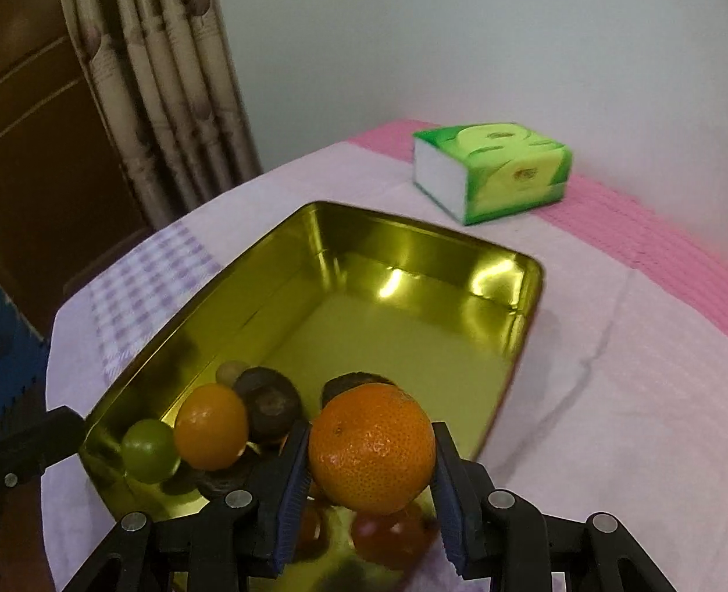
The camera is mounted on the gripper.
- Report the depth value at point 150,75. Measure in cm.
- about 70.7 cm
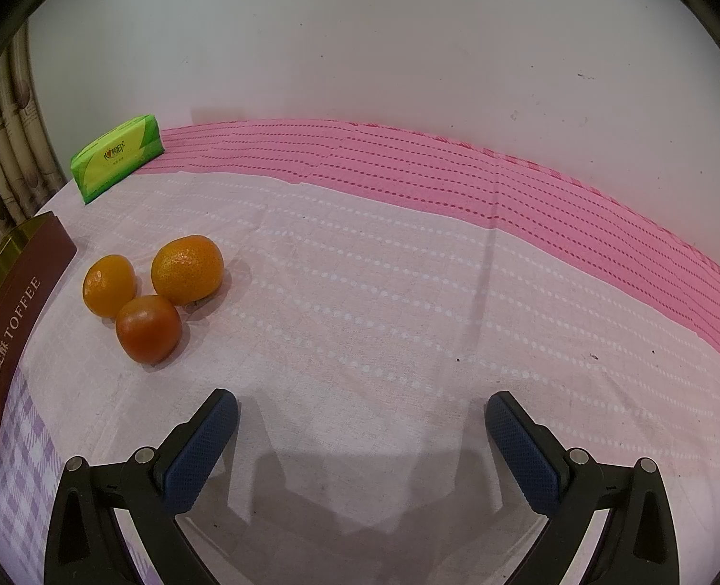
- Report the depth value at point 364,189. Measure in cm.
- about 20.5 cm
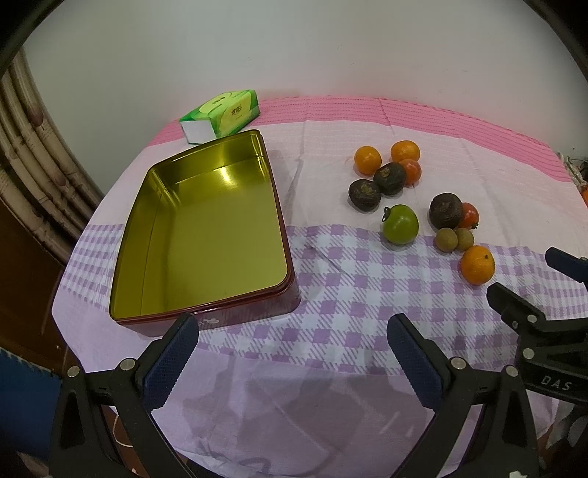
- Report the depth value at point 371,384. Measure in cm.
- about 14.3 cm
